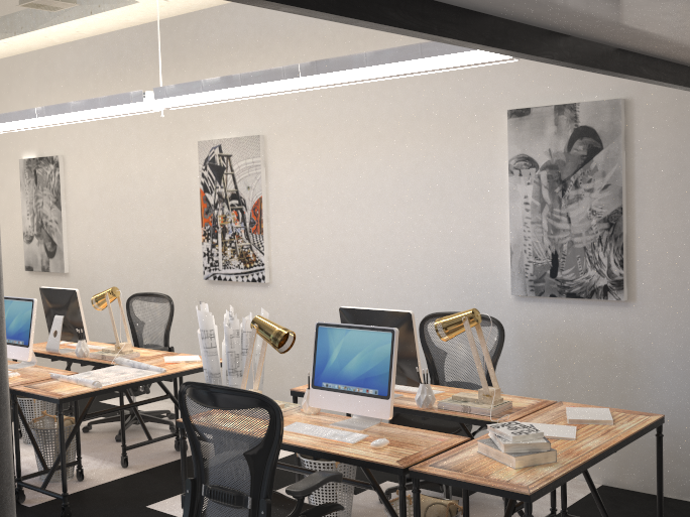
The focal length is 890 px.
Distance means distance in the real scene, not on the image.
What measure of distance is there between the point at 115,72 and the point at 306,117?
2.40 meters

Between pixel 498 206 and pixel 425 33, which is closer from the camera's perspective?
pixel 425 33

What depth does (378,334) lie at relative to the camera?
164 inches

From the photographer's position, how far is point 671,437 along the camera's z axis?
5299mm

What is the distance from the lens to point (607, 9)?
2.37 metres

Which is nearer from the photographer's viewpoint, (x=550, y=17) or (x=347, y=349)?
(x=550, y=17)

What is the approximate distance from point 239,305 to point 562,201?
2.99 m

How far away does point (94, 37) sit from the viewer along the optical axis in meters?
8.38

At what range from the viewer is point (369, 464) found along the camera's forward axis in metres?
3.72

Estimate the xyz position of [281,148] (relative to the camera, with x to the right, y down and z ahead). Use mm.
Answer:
(-496, -863, 7000)

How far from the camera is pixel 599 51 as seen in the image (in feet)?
9.58

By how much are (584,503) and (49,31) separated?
4.83 meters

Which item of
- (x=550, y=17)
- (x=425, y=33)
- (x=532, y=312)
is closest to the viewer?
(x=425, y=33)

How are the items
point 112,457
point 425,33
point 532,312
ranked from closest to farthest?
point 425,33 < point 532,312 < point 112,457

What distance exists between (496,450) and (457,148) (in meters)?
2.80

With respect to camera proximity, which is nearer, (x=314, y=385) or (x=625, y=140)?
(x=314, y=385)

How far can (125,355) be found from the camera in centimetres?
621

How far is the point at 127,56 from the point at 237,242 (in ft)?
7.18

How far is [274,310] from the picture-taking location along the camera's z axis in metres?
7.18

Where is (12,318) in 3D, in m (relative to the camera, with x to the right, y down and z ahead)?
(-2.27, 0.41, 6.01)

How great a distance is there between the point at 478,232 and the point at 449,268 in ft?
1.11

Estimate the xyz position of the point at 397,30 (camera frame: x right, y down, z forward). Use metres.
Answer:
(0.12, -0.53, 2.08)

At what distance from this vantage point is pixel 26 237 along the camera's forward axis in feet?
30.4
